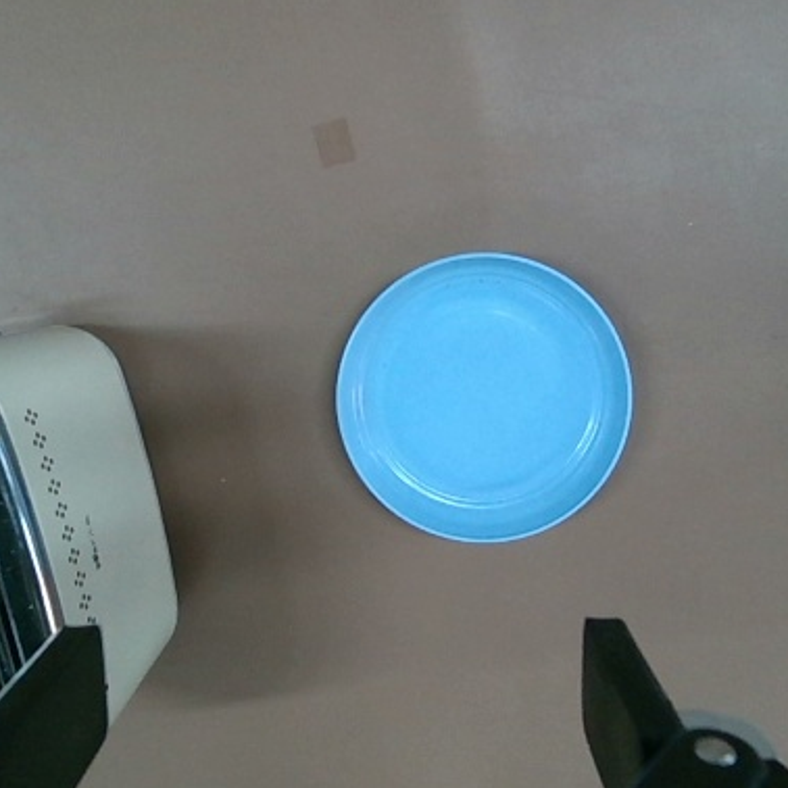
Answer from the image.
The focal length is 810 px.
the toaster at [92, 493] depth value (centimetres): 47
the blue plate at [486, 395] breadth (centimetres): 20
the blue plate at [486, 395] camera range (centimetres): 56
